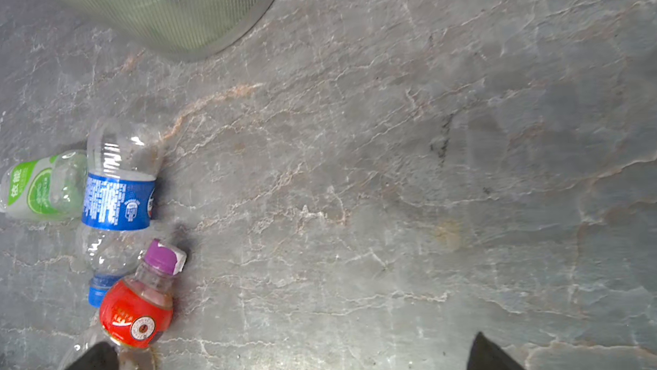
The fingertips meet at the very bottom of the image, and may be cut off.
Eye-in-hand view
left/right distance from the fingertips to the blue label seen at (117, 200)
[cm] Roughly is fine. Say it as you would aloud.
left by fifteen centimetres
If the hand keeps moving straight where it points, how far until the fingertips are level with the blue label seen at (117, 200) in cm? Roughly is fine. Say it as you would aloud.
twenty centimetres
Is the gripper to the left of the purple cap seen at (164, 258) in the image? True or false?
false
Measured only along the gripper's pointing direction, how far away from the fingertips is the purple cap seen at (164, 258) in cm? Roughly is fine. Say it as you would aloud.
seventeen centimetres
